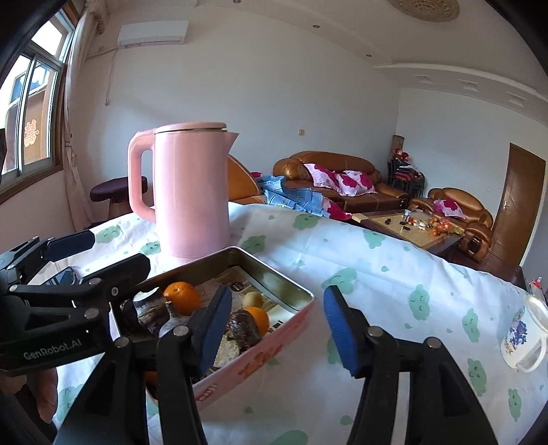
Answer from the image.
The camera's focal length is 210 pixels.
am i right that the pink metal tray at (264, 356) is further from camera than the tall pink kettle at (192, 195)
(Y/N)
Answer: N.
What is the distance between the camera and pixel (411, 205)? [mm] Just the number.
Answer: 2857
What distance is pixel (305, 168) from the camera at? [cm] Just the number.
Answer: 248.6
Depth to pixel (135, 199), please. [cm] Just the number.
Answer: 31.5
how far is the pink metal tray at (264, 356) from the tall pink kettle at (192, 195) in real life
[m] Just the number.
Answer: 0.243
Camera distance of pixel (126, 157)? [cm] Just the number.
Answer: 172.4
